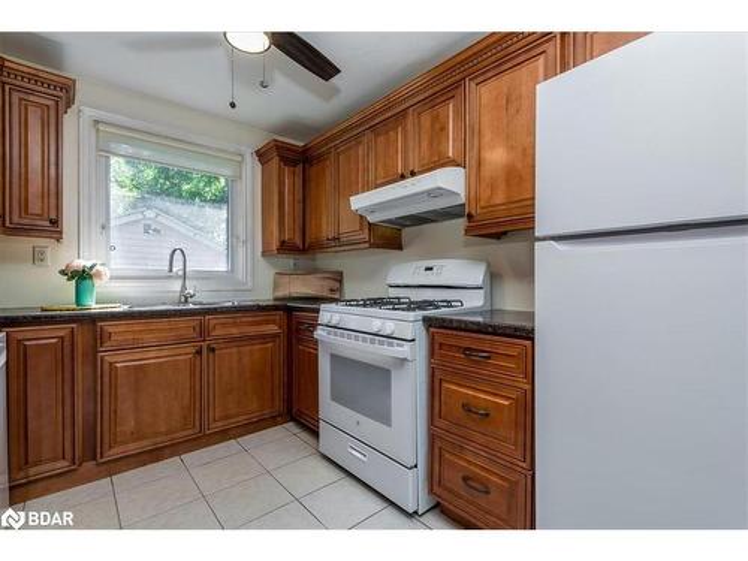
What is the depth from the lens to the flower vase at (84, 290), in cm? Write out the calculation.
Edges: (85, 276), (85, 308)
Real span across the view ≈ 18.3 cm
Apparent span = 308 - 276 = 32 px
Focal length ≈ 350 px
Distance = focal length · real span / apparent span = 350 · 18.3 / 32 = 200.2 cm
